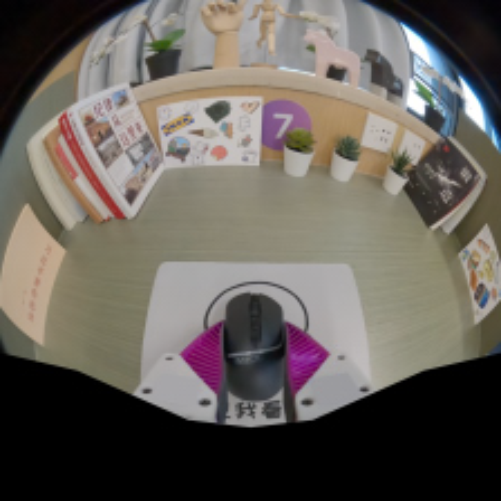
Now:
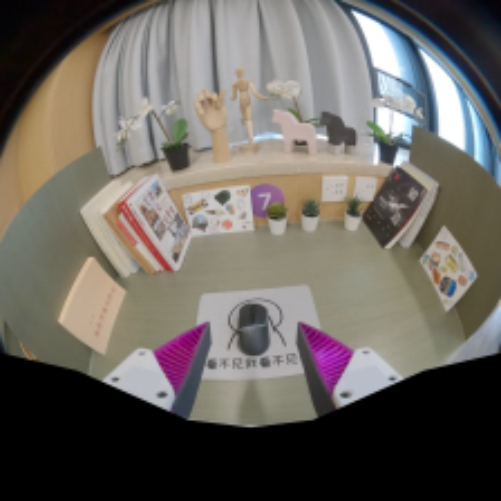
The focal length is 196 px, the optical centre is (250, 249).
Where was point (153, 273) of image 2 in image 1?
[99, 223]
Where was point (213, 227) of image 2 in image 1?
[197, 154]
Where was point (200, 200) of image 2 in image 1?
[182, 114]
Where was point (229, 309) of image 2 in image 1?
[208, 298]
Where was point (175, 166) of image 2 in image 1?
[156, 74]
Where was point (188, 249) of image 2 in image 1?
[155, 186]
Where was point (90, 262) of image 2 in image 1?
[24, 211]
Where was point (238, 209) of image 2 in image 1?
[239, 130]
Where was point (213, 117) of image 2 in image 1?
[223, 20]
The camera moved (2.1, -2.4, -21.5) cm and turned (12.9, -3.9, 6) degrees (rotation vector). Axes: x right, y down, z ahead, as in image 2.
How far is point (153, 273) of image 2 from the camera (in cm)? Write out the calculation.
Match in image 1: (99, 223)
Lens distortion: too large to triangulate
Depth by eye: about 51.8 cm
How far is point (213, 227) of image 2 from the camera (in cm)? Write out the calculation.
Match in image 1: (197, 154)
Lens distortion: too large to triangulate
Depth by eye: about 61.4 cm
